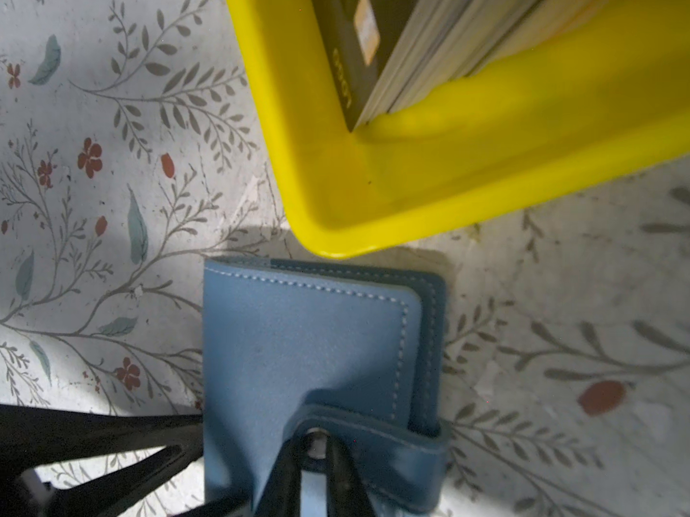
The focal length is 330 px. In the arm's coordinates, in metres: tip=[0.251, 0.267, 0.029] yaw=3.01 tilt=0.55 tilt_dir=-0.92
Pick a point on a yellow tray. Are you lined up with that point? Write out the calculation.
Yellow tray: at (673, 75)
Going straight down, the gripper lands at: (318, 459)
Offset right in the image ≈ 0.076 m
Offset up in the image ≈ 0.094 m
Image right, in the arm's axes = (cos(yaw), sin(yaw)) = (cos(3.01), sin(3.01)) = (-0.991, 0.131)
Image up, in the arm's axes = (-sin(yaw), cos(yaw)) = (-0.131, -0.991)
Move = offset right × image right + offset up × image up = 0.076 × (-0.991, 0.131) + 0.094 × (-0.131, -0.991) = (-0.088, -0.083) m
New position = tip + move = (0.251, 0.267) + (-0.088, -0.083) = (0.163, 0.184) m
Length of the move = √((-0.088)² + (-0.083)²) = 0.121 m
Lined up (within 0.02 m)? 0.121 ≥ 0.02, so no
